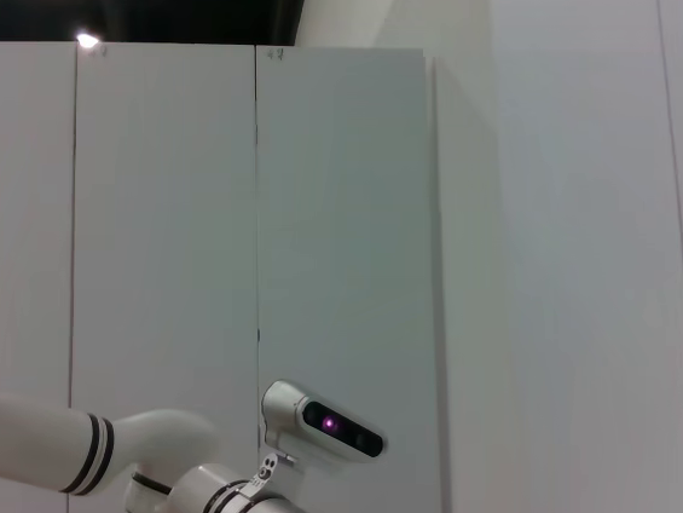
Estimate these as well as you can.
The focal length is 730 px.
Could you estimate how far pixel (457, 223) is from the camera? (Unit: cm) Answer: 137.5cm
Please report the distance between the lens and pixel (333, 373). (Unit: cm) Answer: 144.3cm
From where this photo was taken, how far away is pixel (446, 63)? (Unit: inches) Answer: 56.5in
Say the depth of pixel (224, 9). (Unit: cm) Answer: 405.1cm
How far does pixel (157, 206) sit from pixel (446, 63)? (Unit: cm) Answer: 63.4cm
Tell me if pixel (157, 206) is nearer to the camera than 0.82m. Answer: no
